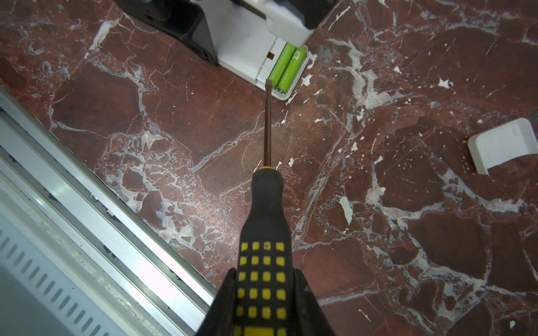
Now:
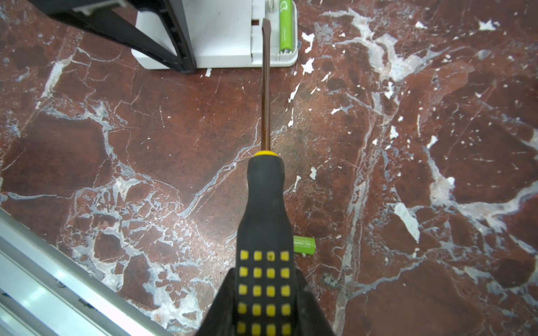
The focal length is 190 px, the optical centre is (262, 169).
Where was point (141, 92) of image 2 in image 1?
[172, 66]
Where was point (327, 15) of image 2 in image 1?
[331, 42]
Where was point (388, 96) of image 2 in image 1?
[358, 119]
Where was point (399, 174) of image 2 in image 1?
[350, 177]
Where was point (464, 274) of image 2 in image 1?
[372, 250]
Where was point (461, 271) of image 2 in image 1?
[371, 248]
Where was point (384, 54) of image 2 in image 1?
[364, 85]
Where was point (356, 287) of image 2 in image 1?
[301, 244]
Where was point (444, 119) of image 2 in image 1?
[392, 146]
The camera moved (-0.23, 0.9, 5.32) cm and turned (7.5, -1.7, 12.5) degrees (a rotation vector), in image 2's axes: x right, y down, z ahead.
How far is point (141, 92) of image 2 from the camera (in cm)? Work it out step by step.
Match in image 1: (172, 66)
Lens distortion: small, but non-square pixels can throw off triangulation
Depth by eye ≈ 16.3 cm
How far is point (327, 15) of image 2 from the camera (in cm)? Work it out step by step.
Match in image 1: (331, 42)
Lens distortion: small, but non-square pixels can throw off triangulation
Depth by eye ≈ 15.9 cm
